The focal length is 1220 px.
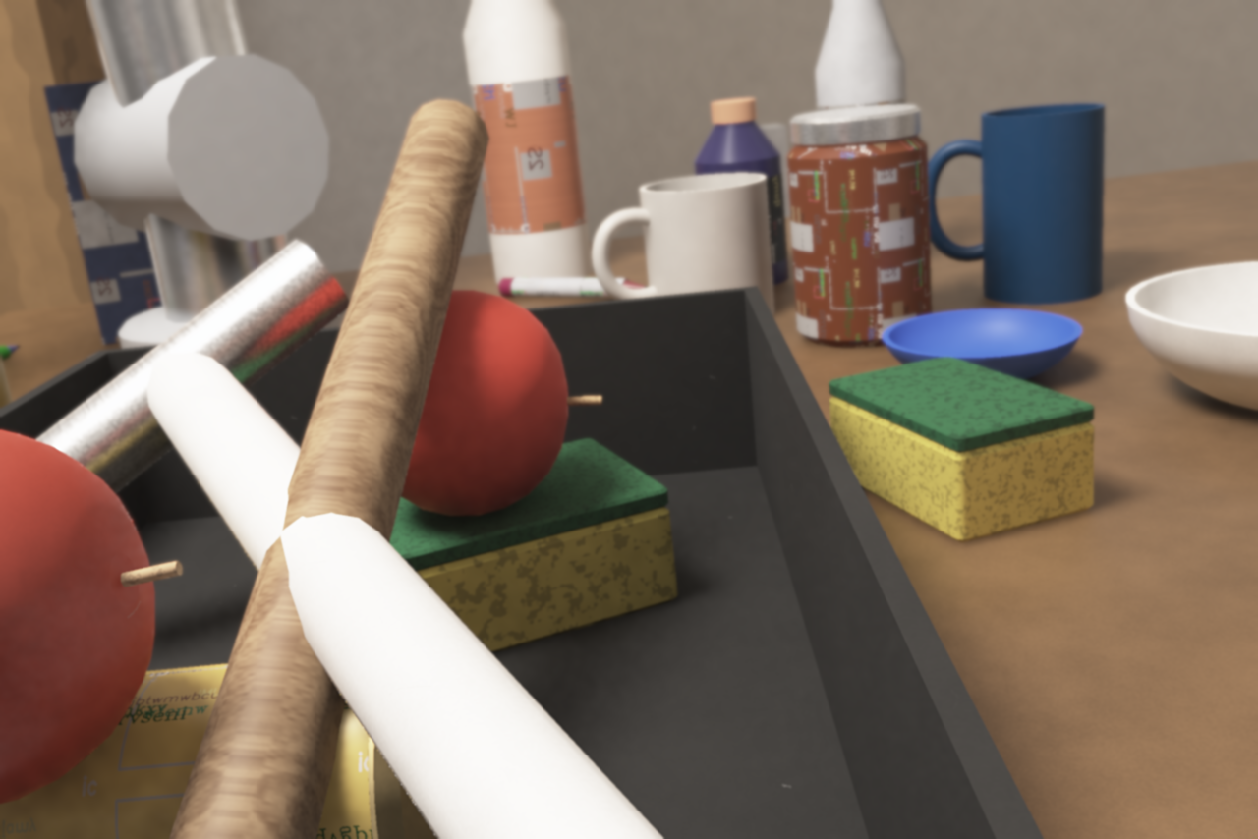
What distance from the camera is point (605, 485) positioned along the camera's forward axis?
0.38m

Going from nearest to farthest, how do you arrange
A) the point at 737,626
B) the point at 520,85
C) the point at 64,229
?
the point at 737,626, the point at 520,85, the point at 64,229

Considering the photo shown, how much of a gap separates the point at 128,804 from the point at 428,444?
4.96 inches

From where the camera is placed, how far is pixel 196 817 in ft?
0.69

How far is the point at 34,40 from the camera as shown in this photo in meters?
1.45

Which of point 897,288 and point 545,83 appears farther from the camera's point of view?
point 545,83

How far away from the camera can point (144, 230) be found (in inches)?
30.23

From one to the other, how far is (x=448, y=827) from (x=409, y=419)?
0.414 feet

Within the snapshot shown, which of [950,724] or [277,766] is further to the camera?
[277,766]

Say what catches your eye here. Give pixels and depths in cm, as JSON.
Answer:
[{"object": "marker", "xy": [558, 287], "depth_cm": 86.4}, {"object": "sponge", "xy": [965, 445], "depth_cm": 39.6}]

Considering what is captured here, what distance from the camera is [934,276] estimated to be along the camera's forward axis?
2.678ft

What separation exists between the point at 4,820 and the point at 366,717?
81 mm

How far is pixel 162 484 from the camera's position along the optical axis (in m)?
0.49

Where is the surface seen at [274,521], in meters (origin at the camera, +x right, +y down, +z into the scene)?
(-0.075, 0.022, 0.260)

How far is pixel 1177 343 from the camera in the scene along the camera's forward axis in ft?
1.59

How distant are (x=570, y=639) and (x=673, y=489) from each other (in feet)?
0.40

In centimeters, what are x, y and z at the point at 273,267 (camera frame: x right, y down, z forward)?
(-10.9, -4.7, 37.6)

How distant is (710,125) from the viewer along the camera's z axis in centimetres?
367.5
